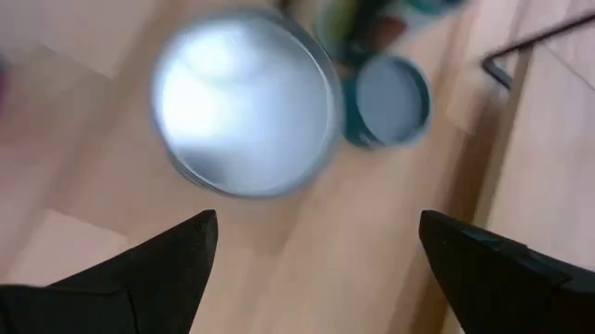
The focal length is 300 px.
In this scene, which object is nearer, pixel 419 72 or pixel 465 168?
pixel 419 72

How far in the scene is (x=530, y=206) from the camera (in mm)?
236

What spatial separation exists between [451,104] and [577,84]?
0.108 meters

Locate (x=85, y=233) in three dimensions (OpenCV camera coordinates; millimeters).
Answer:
(-120, 37, 167)

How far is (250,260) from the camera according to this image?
20.2 centimetres

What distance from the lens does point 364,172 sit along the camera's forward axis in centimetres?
23.7

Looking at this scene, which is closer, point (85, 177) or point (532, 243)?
point (85, 177)

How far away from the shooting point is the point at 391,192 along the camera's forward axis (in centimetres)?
24.6

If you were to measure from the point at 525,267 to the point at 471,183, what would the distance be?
9.51 inches

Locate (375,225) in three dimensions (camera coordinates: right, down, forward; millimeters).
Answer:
(62, 47, 240)

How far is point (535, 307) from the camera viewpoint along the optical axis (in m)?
0.063

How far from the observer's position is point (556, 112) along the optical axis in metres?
0.252

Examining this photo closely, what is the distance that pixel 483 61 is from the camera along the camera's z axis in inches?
11.32

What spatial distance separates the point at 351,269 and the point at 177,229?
0.175m

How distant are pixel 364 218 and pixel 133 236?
0.161 m

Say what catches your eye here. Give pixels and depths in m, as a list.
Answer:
- silver-topped can (243, 102): 0.116 m
- bluish-topped can (390, 97): 0.214 m

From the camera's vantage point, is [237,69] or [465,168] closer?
[237,69]

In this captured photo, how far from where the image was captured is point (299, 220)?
21.6cm
